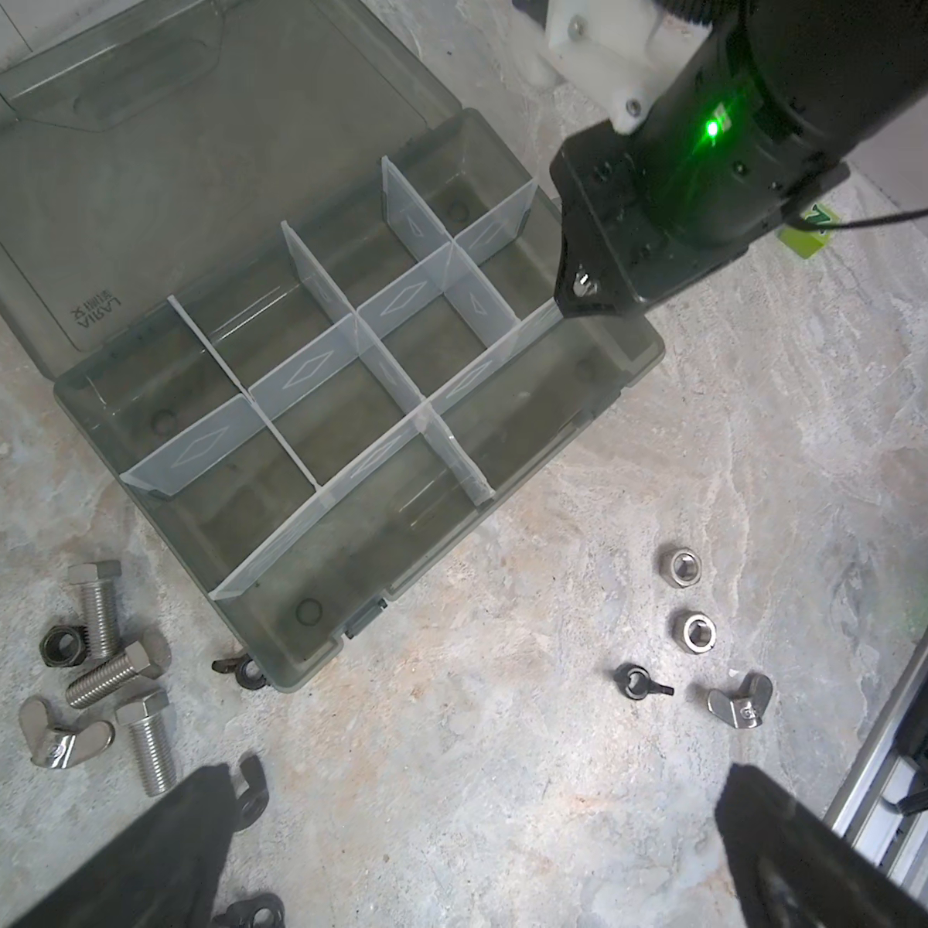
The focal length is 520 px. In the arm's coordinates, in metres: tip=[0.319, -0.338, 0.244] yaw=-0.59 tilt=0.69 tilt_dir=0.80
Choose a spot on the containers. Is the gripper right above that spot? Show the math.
Containers: pixel (339, 425)
Going straight down, the gripper lands at: (415, 665)
Offset right in the picture ≈ -0.054 m
Offset up in the picture ≈ 0.141 m
Picture right, in the arm's axes = (cos(yaw), sin(yaw)) = (cos(-0.59), sin(-0.59)) = (0.831, -0.556)
Picture up, in the arm's axes = (-sin(yaw), cos(yaw)) = (0.556, 0.831)
Move = offset right × picture right + offset up × picture up = -0.054 × (0.831, -0.556) + 0.141 × (0.556, 0.831) = (0.034, 0.147) m
Goal = tip + move = (0.319, -0.338) + (0.034, 0.147) = (0.353, -0.191) m
Distance to move = √(0.034² + 0.147²) = 0.151 m
Lined up (within 0.02 m)? 0.151 ≥ 0.02, so no
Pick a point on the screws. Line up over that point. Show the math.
Screws: pixel (100, 598)
Going straight down, the gripper lands at: (415, 665)
Offset right in the picture ≈ -0.175 m
Offset up in the picture ≈ 0.039 m
Picture right, in the arm's axes = (cos(yaw), sin(yaw)) = (cos(-0.59), sin(-0.59)) = (0.831, -0.556)
Picture up, in the arm's axes = (-sin(yaw), cos(yaw)) = (0.556, 0.831)
Move = offset right × picture right + offset up × picture up = -0.175 × (0.831, -0.556) + 0.039 × (0.556, 0.831) = (-0.124, 0.130) m
Goal = tip + move = (0.319, -0.338) + (-0.124, 0.130) = (0.195, -0.208) m
Distance to move = √((-0.124)² + 0.130²) = 0.180 m
Lined up to begin with (within 0.02 m)? 0.180 ≥ 0.02, so no
